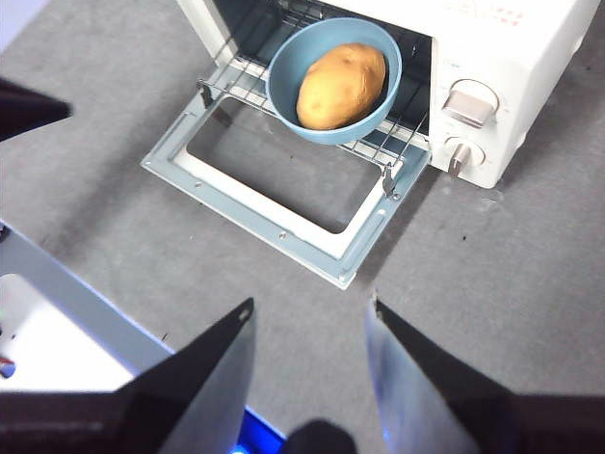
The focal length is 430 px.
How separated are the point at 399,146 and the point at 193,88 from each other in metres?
0.315

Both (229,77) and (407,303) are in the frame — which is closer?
(407,303)

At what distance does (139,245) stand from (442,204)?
13.92 inches

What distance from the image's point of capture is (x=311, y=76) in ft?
1.271

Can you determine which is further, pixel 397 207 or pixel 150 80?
pixel 150 80

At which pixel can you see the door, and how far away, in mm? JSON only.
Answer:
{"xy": [247, 212], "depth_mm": 470}

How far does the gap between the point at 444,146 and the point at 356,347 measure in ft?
0.683

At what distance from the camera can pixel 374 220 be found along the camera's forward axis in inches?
17.02

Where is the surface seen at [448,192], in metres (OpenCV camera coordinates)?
(0.155, -0.037, 0.458)

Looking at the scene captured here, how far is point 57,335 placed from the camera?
19.85 inches

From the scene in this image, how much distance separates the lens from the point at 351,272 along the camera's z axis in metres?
0.410

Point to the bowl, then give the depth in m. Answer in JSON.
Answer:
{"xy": [285, 87], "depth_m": 0.416}

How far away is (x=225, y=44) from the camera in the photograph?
1.629 feet

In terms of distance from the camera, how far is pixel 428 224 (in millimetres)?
450

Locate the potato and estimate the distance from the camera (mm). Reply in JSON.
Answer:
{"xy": [341, 85], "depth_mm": 373}

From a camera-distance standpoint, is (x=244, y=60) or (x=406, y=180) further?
(x=244, y=60)

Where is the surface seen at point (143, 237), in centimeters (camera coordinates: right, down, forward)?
(-19.2, 1.3, 53.0)

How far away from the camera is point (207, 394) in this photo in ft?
0.278

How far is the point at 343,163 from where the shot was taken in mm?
503

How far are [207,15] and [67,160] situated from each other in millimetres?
297
